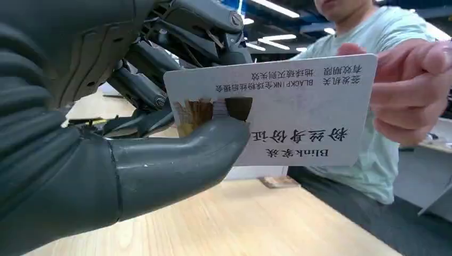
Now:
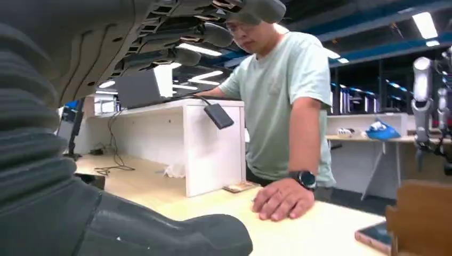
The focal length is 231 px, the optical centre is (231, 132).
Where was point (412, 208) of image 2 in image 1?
out of view
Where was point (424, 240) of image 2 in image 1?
out of view
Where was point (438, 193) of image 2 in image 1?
out of view
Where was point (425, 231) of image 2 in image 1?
out of view
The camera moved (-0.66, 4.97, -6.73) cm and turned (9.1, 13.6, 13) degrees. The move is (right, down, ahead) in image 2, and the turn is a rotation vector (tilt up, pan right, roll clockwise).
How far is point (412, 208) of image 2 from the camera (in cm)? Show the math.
Match in image 1: out of view, so can't triangulate
Depth ≈ 18.2 cm
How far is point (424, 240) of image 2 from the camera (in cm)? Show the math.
Match in image 1: out of view, so can't triangulate
Depth ≈ 18.0 cm
